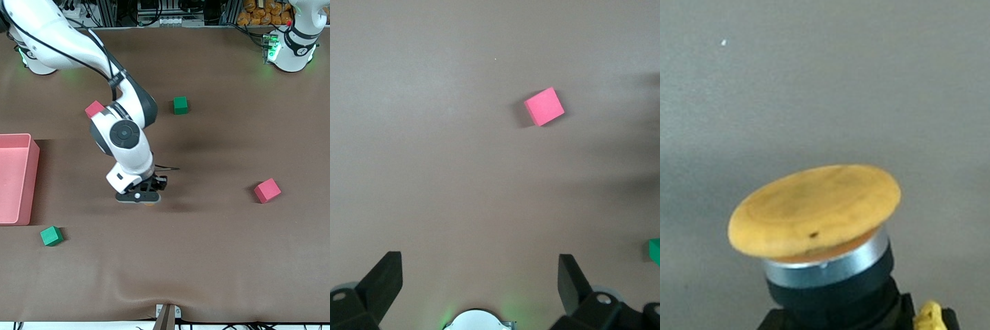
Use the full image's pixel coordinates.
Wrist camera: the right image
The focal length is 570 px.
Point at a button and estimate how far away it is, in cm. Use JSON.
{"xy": [814, 213], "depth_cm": 13.0}
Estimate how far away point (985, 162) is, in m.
0.233
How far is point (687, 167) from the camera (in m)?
0.244
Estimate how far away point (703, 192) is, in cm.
24.3
